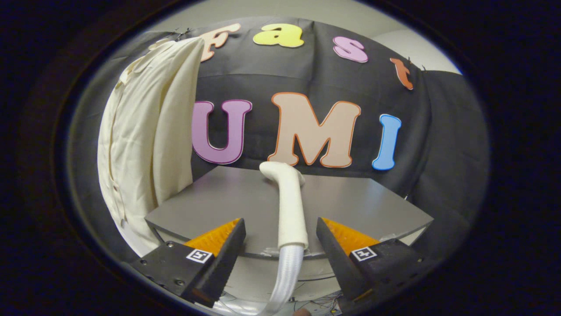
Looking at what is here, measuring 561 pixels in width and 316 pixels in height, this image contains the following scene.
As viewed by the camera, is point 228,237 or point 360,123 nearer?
point 228,237

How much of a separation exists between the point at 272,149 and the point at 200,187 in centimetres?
33.5

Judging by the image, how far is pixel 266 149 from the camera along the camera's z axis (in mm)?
555

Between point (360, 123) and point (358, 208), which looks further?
point (360, 123)

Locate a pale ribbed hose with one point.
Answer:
[284,276]

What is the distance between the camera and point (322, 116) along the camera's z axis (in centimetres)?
51.4

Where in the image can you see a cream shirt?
[144,131]

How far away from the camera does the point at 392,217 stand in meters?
0.205

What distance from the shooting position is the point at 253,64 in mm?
436

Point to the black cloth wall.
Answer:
[438,144]

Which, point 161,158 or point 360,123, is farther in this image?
point 360,123

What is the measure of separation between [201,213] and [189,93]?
0.240m

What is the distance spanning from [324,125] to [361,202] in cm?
36.9

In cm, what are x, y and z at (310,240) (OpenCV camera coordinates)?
(3.4, 11.5, 16.0)

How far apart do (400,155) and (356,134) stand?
32.8 cm

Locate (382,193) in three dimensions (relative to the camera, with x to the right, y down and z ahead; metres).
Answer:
(0.279, 0.098, 0.329)

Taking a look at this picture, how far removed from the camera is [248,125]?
51.8 centimetres

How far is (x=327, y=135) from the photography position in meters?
0.538

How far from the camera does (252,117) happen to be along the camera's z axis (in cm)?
50.8

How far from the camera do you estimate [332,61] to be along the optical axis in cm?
44.3

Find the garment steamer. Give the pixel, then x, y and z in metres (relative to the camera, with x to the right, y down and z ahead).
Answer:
(290, 206), at (0.009, 0.066, 0.186)

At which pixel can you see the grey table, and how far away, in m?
(372,206), 0.258 m
